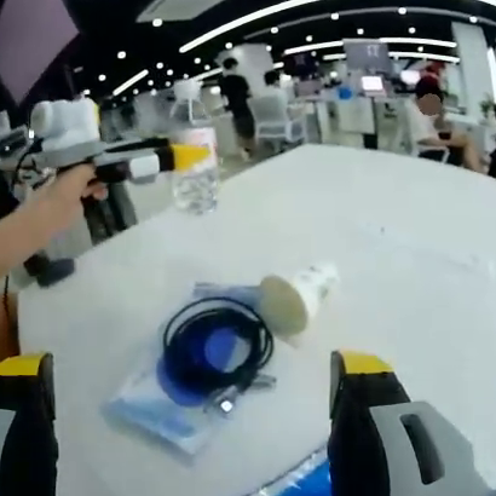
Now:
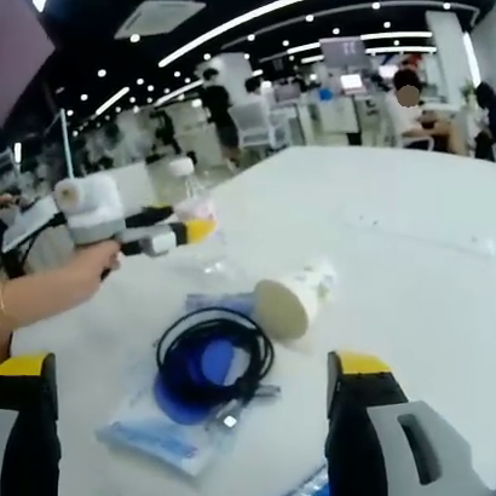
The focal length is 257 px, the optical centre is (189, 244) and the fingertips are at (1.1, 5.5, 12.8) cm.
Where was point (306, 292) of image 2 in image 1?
[309, 291]
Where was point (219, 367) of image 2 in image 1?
[221, 354]
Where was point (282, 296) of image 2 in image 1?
[286, 293]
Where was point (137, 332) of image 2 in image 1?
[144, 315]
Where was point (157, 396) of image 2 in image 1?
[160, 377]
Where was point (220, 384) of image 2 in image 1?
[221, 370]
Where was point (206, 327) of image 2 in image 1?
[211, 315]
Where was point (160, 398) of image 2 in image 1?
[163, 379]
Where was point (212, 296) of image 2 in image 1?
[219, 287]
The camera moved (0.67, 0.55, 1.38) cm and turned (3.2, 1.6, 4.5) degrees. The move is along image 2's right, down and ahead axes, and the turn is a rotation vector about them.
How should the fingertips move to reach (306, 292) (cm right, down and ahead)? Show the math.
In image 1: (309, 291)
Lens distortion: too large to triangulate
Depth by eye ≈ 21.8 cm
Right of the camera ≈ 10.9 cm
Down from the camera ≈ 4.5 cm
Offset = (right, down, depth) - fingertips = (10.9, 4.5, 21.8) - (1.1, 5.5, 12.8) = (9.8, -1.0, 9.0) cm
Between the fingers? no
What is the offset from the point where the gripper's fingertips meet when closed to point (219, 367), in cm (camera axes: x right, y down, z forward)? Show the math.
In image 1: (221, 354)
Lens distortion: too large to triangulate
Depth by eye ≈ 23.3 cm
Right of the camera ≈ 3.0 cm
Down from the camera ≈ 12.2 cm
Offset = (right, down, depth) - fingertips = (3.0, 12.2, 23.3) - (1.1, 5.5, 12.8) = (1.9, 6.7, 10.5) cm
Between the fingers? no
